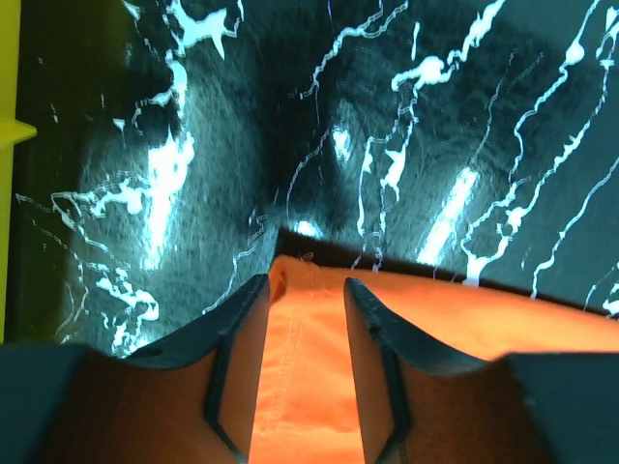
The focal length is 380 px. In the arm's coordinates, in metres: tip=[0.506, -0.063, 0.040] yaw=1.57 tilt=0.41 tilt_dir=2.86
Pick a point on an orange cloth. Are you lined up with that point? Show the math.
Orange cloth: pixel (306, 422)
Going straight down, the gripper lands at: (300, 252)
Offset right in the picture ≈ 0.002 m
Offset up in the picture ≈ -0.110 m
Picture right, in the arm's axes = (cos(yaw), sin(yaw)) = (cos(1.57), sin(1.57)) = (0.001, 1.000)
Picture up, in the arm's axes = (-sin(yaw), cos(yaw)) = (-1.000, 0.001)
Move = offset right · picture right + offset up · picture up = 0.002 · (0.001, 1.000) + (-0.110) · (-1.000, 0.001) = (0.110, 0.002) m
Goal = tip + move = (0.506, -0.063) + (0.110, 0.002) = (0.616, -0.061) m
Length of the move = √(0.110² + 0.002²) = 0.110 m
Lined up (within 0.02 m)? 0.110 ≥ 0.02, so no
